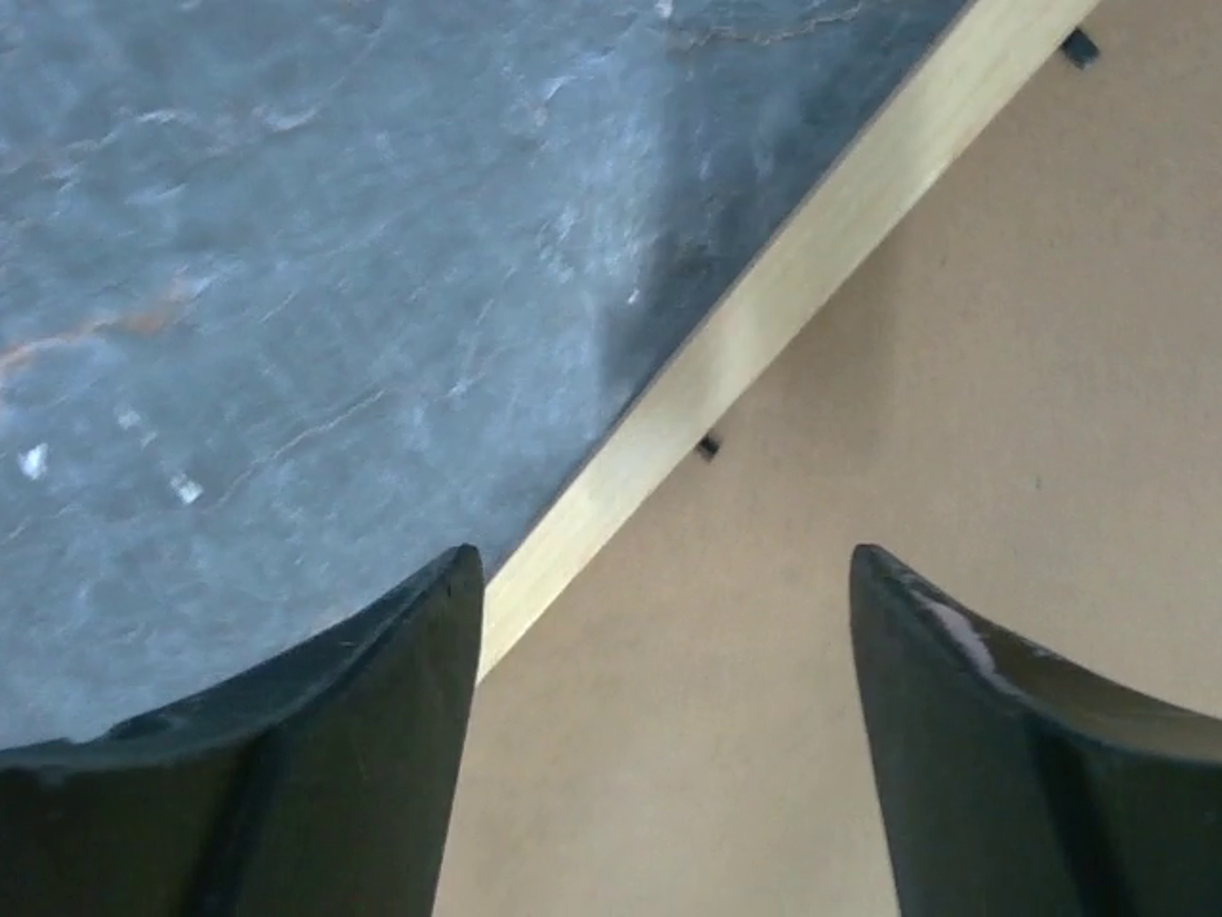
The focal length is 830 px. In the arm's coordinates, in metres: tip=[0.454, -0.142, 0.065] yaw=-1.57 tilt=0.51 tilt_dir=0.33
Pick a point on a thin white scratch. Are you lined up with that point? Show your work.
Thin white scratch: pixel (35, 459)
Where the gripper would land: (703, 460)
Offset right in the picture: about -0.189 m
Offset up in the picture: about -0.013 m
Picture right, in the arm's axes = (cos(yaw), sin(yaw)) = (cos(-1.57), sin(-1.57)) = (0.001, -1.000)
Picture up, in the arm's axes = (-sin(yaw), cos(yaw)) = (1.000, 0.001)
Move = offset right * picture right + offset up * picture up = -0.189 * (0.001, -1.000) + (-0.013) * (1.000, 0.001) = (-0.013, 0.189) m
New position = tip + move = (0.454, -0.142) + (-0.013, 0.189) = (0.441, 0.047) m
Distance to move = sqrt((-0.013)^2 + 0.189^2) = 0.189 m
Lined up (within 0.02 m)? 0.189 >= 0.02, so no
